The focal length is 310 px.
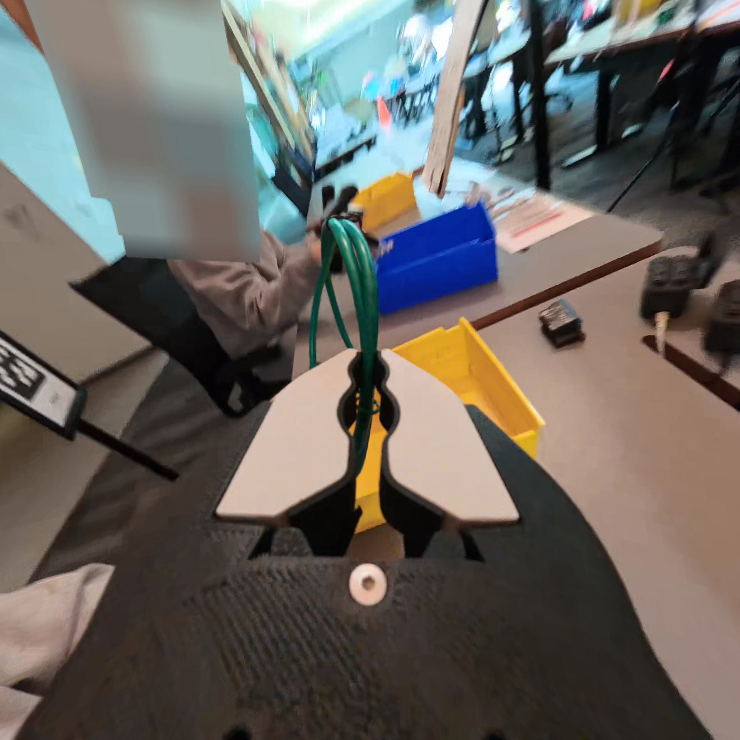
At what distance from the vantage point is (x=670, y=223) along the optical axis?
1601mm

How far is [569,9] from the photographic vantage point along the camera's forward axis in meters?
3.514

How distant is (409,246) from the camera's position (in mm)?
815

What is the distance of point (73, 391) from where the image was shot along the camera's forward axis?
0.717 metres

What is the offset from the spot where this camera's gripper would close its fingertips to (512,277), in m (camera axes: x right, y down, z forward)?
(0.293, -0.183, 0.493)

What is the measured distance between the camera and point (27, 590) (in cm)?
37.8

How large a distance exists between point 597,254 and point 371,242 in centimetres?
43.0

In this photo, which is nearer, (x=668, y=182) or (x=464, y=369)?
(x=464, y=369)

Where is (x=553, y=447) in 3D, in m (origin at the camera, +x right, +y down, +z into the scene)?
(0.226, 0.096, 0.383)

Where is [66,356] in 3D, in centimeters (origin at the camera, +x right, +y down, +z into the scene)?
(-358.2, -15.7, 366.9)

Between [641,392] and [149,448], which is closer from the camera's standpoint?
[641,392]

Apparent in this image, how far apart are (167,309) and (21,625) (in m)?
0.904

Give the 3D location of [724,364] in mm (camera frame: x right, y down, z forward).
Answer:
(414, -7, 363)

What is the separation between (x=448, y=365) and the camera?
0.505 m

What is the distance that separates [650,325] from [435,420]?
0.519 m

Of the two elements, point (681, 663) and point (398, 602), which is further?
point (681, 663)

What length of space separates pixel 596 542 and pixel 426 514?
3.3 centimetres

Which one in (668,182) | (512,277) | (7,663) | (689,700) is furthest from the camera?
(668,182)

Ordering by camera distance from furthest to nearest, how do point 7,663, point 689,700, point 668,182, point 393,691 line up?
point 668,182
point 7,663
point 689,700
point 393,691

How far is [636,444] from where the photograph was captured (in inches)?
13.67

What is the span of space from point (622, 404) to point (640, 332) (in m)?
0.132

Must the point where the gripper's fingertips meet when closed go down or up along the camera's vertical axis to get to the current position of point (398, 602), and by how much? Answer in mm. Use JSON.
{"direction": "down", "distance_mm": 43}

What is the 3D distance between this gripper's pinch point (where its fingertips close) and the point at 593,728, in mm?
122

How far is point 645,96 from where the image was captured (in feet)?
6.777

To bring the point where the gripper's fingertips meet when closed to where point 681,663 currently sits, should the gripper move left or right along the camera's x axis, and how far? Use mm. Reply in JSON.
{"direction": "right", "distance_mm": 237}

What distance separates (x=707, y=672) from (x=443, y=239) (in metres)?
0.790

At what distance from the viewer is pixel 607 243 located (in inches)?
23.10
